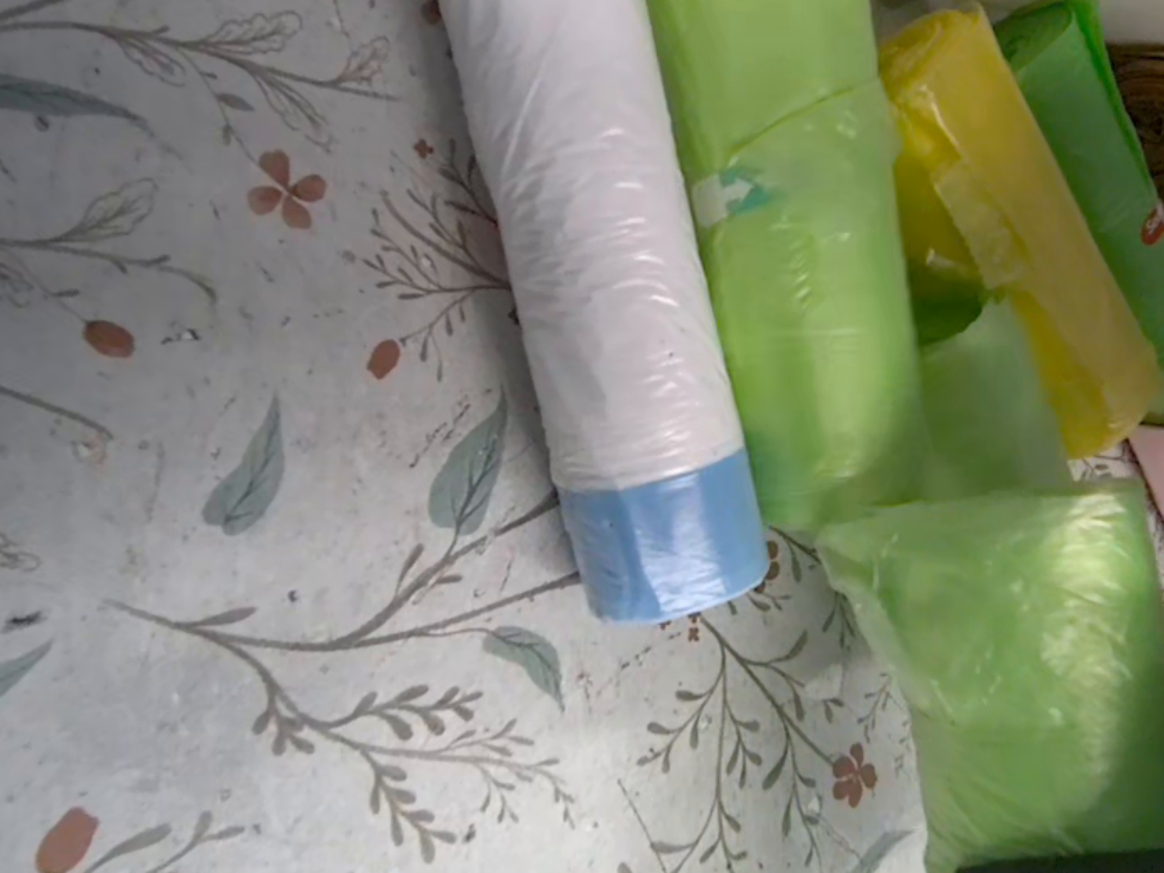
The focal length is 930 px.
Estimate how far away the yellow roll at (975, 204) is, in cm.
27.0
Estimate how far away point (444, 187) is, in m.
0.205
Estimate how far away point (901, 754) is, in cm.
29.6
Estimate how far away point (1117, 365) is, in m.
0.284
